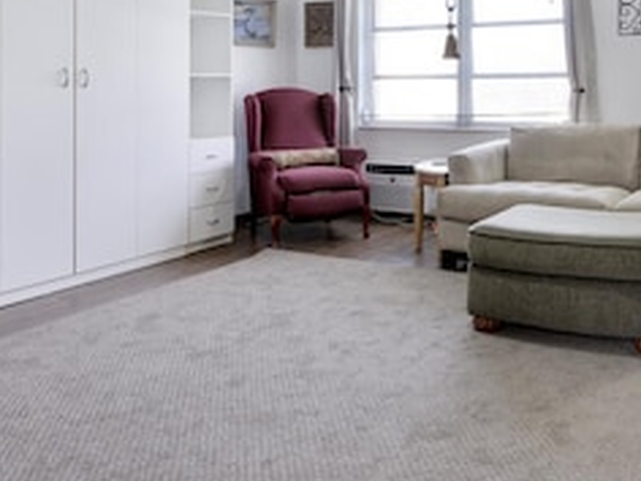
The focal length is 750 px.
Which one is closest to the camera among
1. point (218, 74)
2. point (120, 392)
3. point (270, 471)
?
point (270, 471)

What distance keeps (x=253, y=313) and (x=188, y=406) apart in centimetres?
98

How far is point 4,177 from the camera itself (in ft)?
13.5

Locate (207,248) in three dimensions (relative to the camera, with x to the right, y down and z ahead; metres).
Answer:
(-0.68, 0.01, 5.24)

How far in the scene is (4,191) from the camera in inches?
163

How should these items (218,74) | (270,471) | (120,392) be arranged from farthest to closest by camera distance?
(218,74), (120,392), (270,471)

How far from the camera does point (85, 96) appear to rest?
4.38 m

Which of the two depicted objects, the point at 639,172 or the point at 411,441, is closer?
the point at 411,441

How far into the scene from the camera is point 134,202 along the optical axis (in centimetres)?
471

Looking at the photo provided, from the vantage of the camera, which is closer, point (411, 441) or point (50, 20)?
point (411, 441)

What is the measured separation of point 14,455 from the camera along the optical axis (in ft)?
8.47

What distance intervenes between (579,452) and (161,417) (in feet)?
4.43

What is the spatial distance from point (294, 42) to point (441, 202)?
99.7 inches

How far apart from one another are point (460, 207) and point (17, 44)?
2.46 m

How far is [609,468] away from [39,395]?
6.42ft

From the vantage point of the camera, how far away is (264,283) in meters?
4.26

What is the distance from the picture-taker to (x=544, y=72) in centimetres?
513

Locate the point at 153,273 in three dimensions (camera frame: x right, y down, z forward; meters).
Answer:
(-0.89, 0.14, 4.69)

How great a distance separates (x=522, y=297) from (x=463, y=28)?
2.92 meters

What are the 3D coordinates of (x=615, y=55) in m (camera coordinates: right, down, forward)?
(1.99, -1.24, 4.69)

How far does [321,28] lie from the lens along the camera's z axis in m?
6.13

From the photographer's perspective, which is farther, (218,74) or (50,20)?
(218,74)

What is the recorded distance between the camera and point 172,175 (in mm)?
4912
